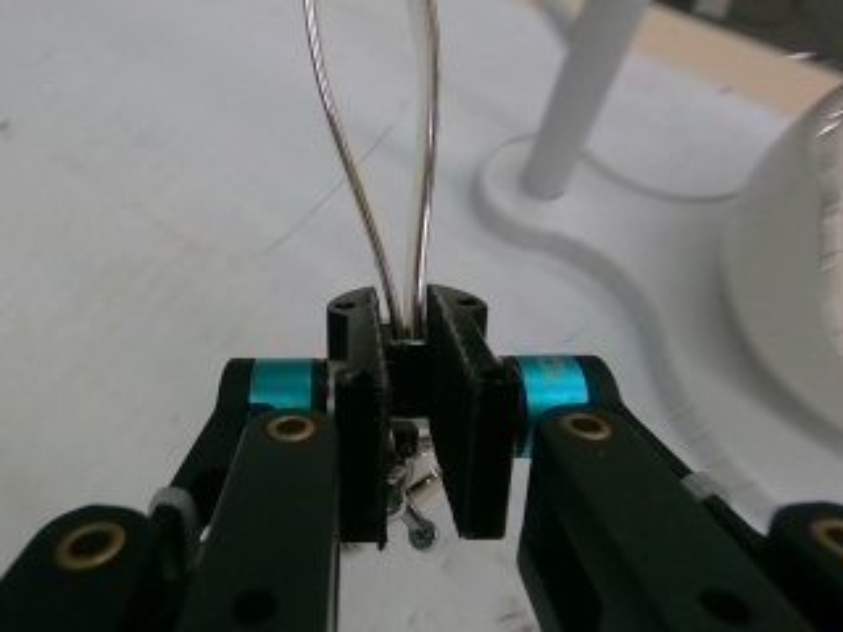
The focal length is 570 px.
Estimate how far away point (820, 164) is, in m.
0.17
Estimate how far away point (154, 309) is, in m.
0.24
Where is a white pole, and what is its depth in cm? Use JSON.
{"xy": [604, 30], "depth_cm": 19.1}
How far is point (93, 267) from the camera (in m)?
0.25
